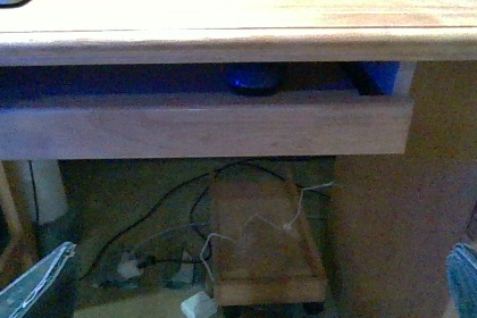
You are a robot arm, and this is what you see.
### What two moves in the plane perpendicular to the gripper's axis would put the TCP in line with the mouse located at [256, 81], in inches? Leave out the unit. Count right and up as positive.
[0.7, -2.2]

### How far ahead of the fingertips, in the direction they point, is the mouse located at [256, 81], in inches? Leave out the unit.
10.5

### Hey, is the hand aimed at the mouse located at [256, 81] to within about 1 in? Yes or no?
no

